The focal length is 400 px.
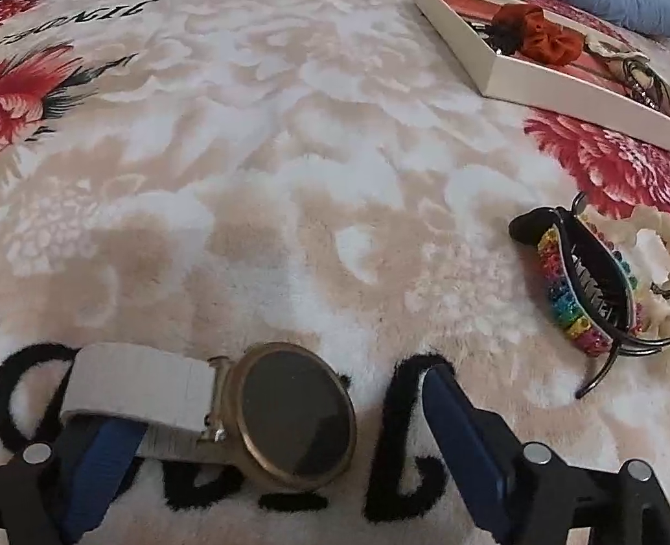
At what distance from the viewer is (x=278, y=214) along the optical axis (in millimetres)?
163

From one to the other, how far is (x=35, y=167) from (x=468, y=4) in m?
0.475

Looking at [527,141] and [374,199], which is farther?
[527,141]

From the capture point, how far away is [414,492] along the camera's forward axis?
107mm

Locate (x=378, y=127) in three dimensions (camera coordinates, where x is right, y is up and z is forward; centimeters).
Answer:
(2.5, 7.8, 20.8)

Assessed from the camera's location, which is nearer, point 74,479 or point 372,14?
point 74,479

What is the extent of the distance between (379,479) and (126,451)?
0.073 metres

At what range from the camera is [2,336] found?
4.42 inches

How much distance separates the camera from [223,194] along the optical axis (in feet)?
0.554

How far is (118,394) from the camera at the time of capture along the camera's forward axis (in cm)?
8.4

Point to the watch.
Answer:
[287, 416]

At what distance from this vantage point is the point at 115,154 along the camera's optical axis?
0.179 meters

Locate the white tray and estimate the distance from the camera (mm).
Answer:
[566, 94], 245 mm

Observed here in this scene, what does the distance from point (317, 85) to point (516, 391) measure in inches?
7.84

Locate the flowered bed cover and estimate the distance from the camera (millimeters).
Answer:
(287, 193), 170 millimeters

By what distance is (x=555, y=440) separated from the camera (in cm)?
12.0

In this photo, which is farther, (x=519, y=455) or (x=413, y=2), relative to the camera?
(x=413, y=2)

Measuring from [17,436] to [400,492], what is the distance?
4.93 inches

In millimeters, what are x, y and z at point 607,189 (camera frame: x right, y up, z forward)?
(181, 53, 214)

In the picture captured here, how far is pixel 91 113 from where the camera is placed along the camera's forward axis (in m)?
0.201
